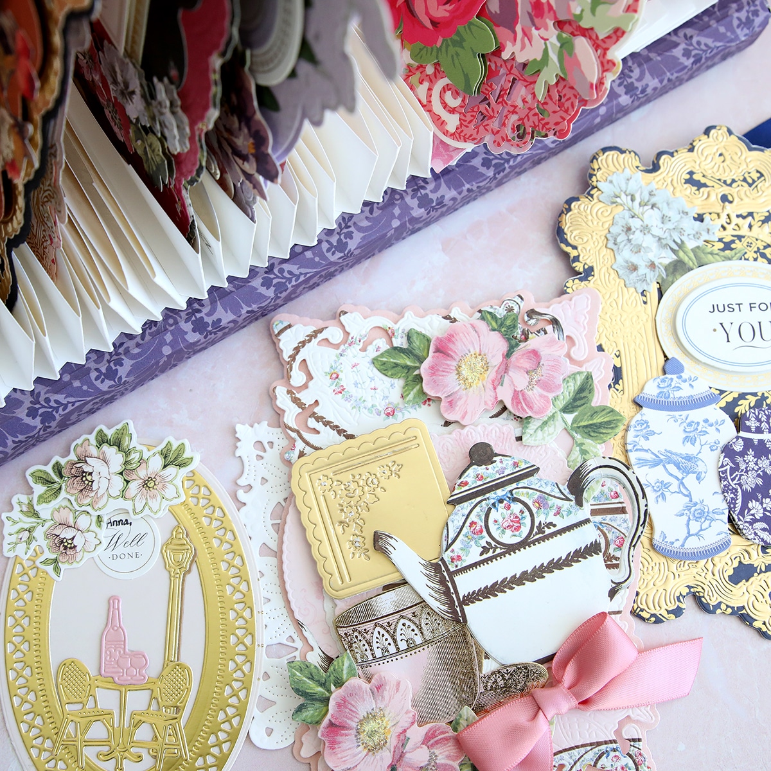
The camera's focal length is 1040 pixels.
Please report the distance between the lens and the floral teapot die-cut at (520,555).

15.2 inches

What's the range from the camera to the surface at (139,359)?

15.5 inches

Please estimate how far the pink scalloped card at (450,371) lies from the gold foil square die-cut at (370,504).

2.4 inches

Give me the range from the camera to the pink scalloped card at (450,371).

15.9 inches

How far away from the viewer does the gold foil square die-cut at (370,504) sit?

15.4 inches

